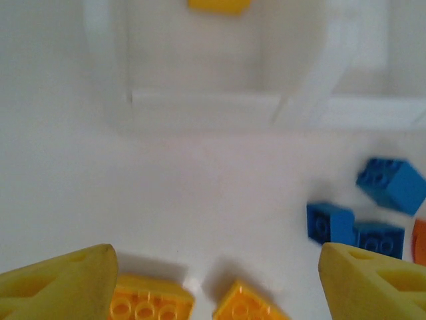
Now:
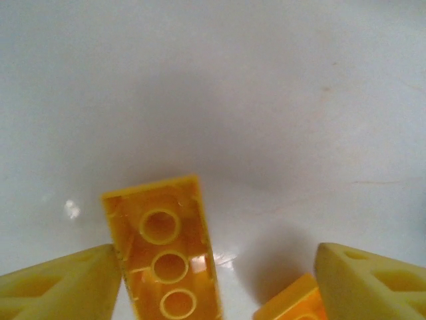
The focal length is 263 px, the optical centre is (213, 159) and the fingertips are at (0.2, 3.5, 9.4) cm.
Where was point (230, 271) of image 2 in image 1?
[200, 292]
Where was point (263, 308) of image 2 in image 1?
[217, 305]
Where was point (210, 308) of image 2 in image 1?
[185, 318]
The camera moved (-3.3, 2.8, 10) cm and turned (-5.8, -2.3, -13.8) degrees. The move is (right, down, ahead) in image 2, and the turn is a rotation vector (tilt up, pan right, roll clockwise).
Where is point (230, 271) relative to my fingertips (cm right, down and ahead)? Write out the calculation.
In image 1: (200, 292)
Lens distortion: small
Corrected for the turn = (200, 292) rotated by (5.8, 2.3, 13.8) degrees = (184, 255)
Disparity in x = 184 - 230 = -46 px
Pixels from centre = 184 - 213 = -29 px
Depth = (focal length * move right - pixels from centre * move ahead) / disparity = (263 * (-3.3) - (-29) * 10) / (-46) = (-867.9 - (-290)) / (-46) = -577.9 / (-46) = 12.6 cm
Right of the camera = (x - centre x) * depth / focal length = (230 - 213) * 12.6 / 263 = 0.8 cm
Down from the camera = (y - centre y) * depth / focal length = (271 - 159) * 12.6 / 263 = 5.4 cm
From the fingertips = (right, down, depth) - fingertips = (0.8, 5.4, 12.6) - (0.2, 3.5, 9.4) = (0.6, 1.9, 3.2) cm
Would the fingertips close on that exact spot? no
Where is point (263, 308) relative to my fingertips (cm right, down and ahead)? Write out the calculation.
In image 1: (217, 305)
Lens distortion: small
Corrected for the turn = (217, 305) rotated by (5.8, 2.3, 13.8) degrees = (197, 270)
Disparity in x = 197 - 263 = -66 px
Pixels from centre = 197 - 213 = -16 px
Depth = (focal length * move right - pixels from centre * move ahead) / disparity = (263 * (-3.3) - (-16) * 10) / (-66) = (-867.9 - (-160)) / (-66) = -707.9 / (-66) = 10.7 cm
Right of the camera = (x - centre x) * depth / focal length = (263 - 213) * 10.7 / 263 = 2.0 cm
Down from the camera = (y - centre y) * depth / focal length = (308 - 159) * 10.7 / 263 = 6.1 cm
From the fingertips = (right, down, depth) - fingertips = (2.0, 6.1, 10.7) - (0.2, 3.5, 9.4) = (1.8, 2.6, 1.3) cm
Would the fingertips close on that exact spot? no
